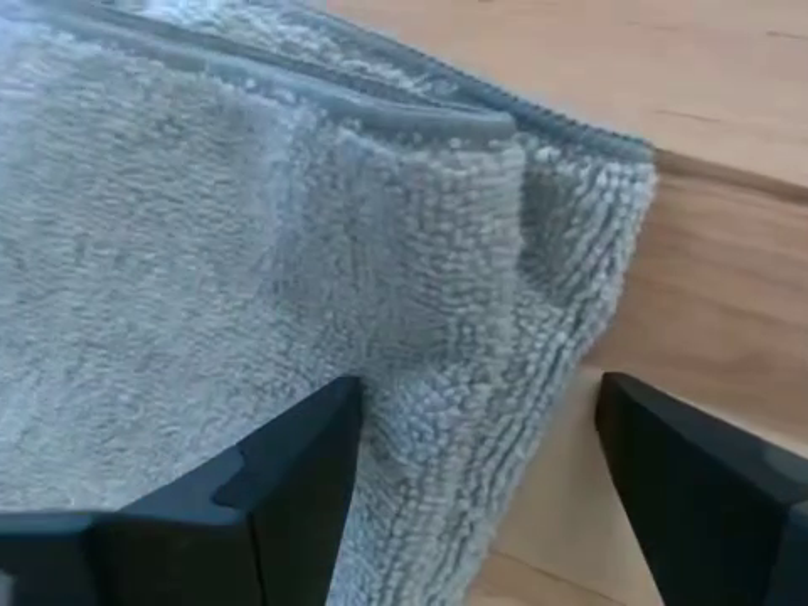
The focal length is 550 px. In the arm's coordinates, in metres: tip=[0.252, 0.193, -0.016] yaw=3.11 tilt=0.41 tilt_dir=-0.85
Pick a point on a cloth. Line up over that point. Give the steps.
Cloth: at (223, 253)
Where the gripper would land: (484, 398)
Gap right in the image ≈ -0.055 m
Gap up in the image ≈ 0.028 m
Image right, in the arm's axes = (cos(yaw), sin(yaw)) = (cos(3.11), sin(3.11)) = (-1.000, 0.032)
Image up, in the arm's axes = (-sin(yaw), cos(yaw)) = (-0.032, -1.000)
Move = gap right * image right + gap up * image up = -0.055 * (-1.000, 0.032) + 0.028 * (-0.032, -1.000) = (0.054, -0.030) m
Goal = tip + move = (0.252, 0.193) + (0.054, -0.030) = (0.306, 0.163) m
Distance to move = sqrt(0.054^2 + (-0.030)^2) = 0.062 m
Lined up already (within 0.02 m)? 0.062 >= 0.02, so no
